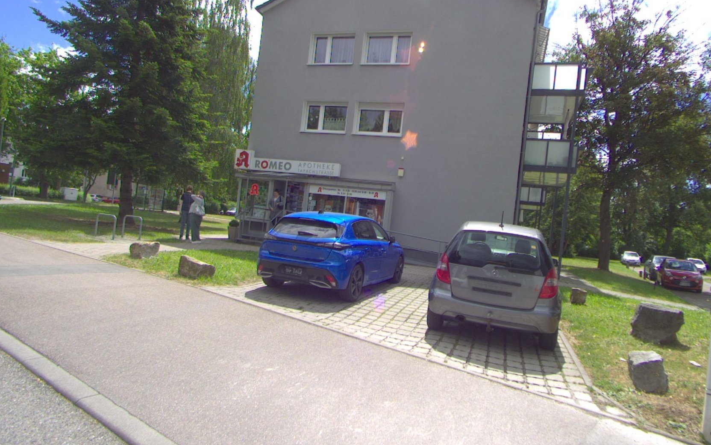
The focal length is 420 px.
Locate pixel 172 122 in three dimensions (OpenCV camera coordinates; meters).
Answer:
(-7.72, -4.06, 18.41)

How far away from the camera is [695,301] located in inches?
600

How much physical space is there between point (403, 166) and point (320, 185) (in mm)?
3455

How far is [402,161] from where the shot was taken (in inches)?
648

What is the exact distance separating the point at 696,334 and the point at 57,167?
20451mm

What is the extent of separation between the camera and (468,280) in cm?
547

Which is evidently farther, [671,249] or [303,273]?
[671,249]

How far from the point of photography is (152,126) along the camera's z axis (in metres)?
17.8

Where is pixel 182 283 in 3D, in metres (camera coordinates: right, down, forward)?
(-2.95, 1.00, 7.36)

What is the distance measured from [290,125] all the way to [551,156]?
10.5 m

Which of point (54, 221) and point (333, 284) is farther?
point (54, 221)

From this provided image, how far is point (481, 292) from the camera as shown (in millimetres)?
5468

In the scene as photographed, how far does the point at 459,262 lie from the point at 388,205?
35.0 ft

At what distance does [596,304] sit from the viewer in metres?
9.14

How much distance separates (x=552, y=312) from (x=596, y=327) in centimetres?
261

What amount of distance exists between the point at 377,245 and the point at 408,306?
1.31 m

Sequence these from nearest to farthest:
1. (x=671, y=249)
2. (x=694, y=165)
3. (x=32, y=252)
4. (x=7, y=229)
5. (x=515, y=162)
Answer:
1. (x=32, y=252)
2. (x=7, y=229)
3. (x=515, y=162)
4. (x=694, y=165)
5. (x=671, y=249)

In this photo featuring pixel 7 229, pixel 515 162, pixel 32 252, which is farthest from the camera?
pixel 515 162

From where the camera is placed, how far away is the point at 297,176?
16602 millimetres

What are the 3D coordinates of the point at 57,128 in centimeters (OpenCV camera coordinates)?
(-1104, -336, 1634)

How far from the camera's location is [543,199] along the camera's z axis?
26.2 m

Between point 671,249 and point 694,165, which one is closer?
point 694,165

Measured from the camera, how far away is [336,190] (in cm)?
1698
